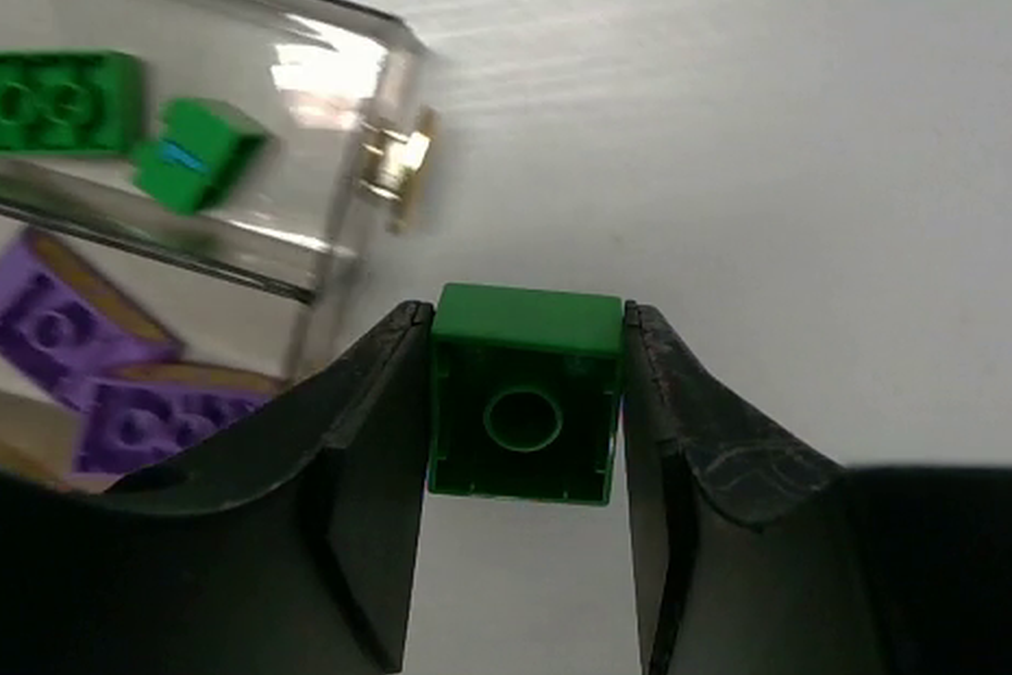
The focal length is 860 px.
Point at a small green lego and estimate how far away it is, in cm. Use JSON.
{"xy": [22, 101], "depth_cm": 26.1}
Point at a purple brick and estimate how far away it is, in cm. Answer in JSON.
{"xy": [46, 312], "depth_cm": 26.4}
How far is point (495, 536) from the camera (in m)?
0.304
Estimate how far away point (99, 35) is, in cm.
27.9
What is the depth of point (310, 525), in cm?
7.4
